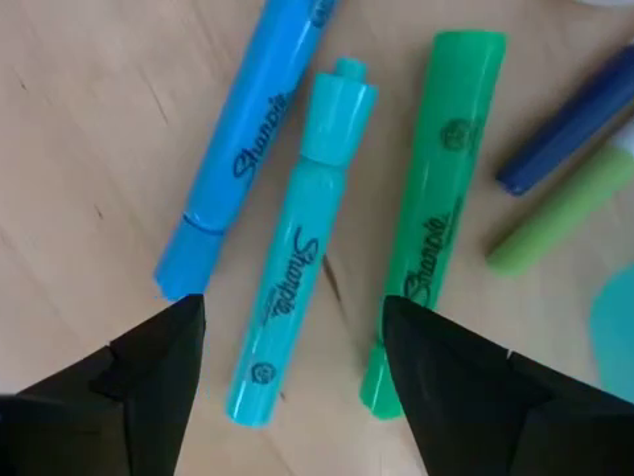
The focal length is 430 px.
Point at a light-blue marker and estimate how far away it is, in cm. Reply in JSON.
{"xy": [345, 97], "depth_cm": 11.3}
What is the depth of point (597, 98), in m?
0.12
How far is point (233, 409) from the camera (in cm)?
14.8
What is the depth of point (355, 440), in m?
0.17
